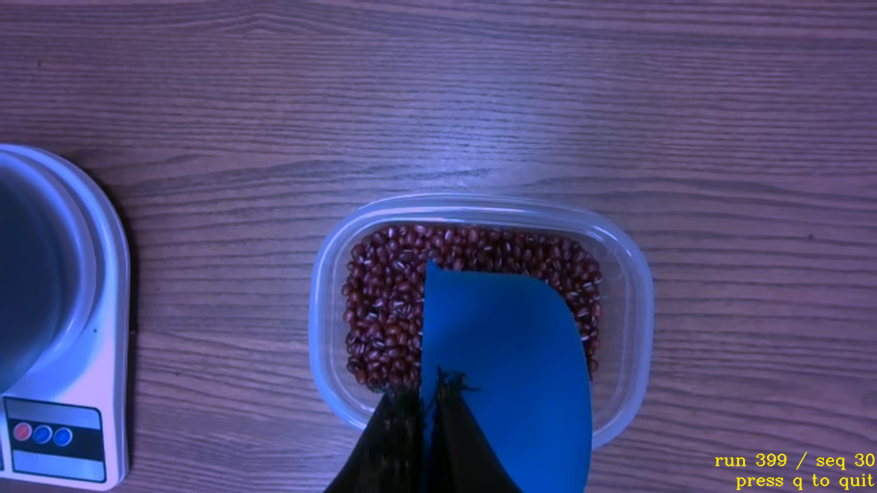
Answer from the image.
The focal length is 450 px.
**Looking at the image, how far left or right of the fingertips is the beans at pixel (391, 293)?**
Approximately 2.3cm to the left.

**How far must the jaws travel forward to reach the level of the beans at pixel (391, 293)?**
Close to 12.8cm.

